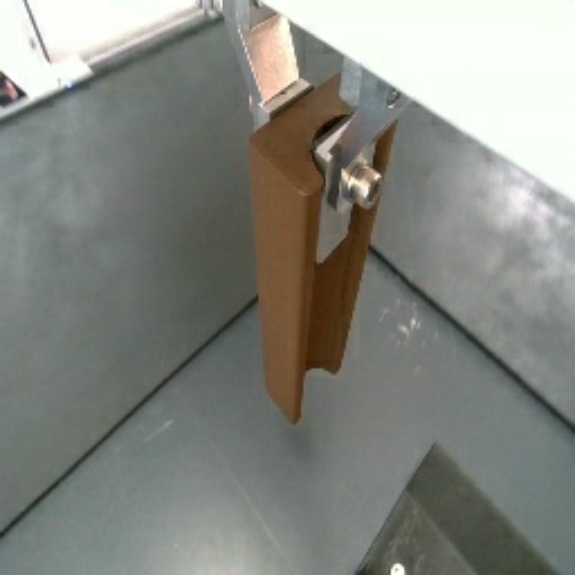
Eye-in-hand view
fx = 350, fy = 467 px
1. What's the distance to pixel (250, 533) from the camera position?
11.3in
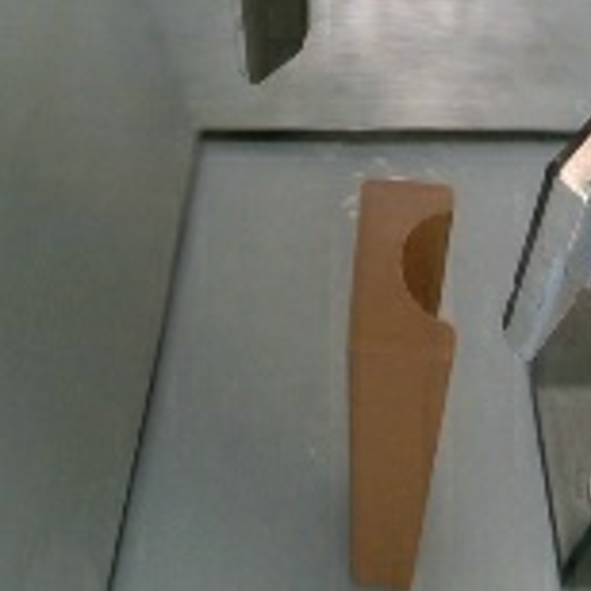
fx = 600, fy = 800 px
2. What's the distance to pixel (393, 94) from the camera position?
15.6in
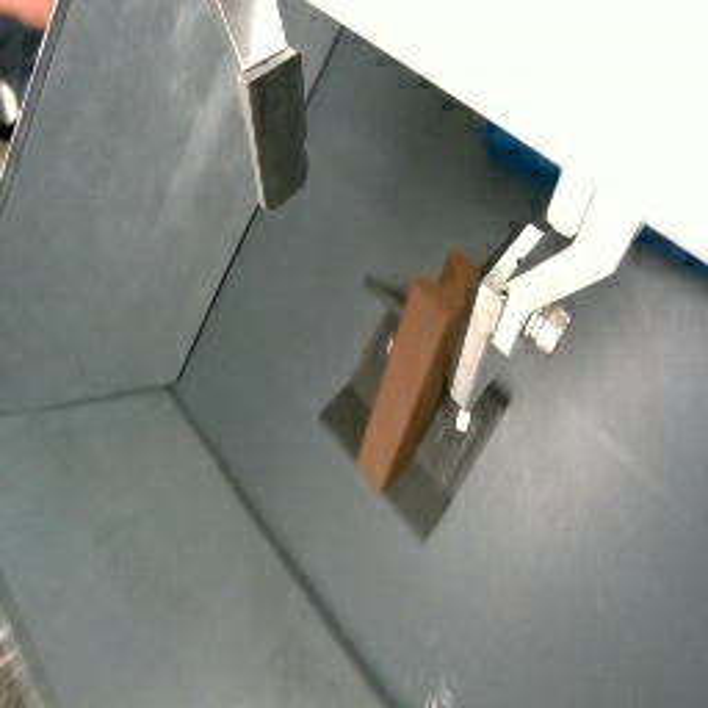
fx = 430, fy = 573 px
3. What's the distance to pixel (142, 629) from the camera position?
15.3in
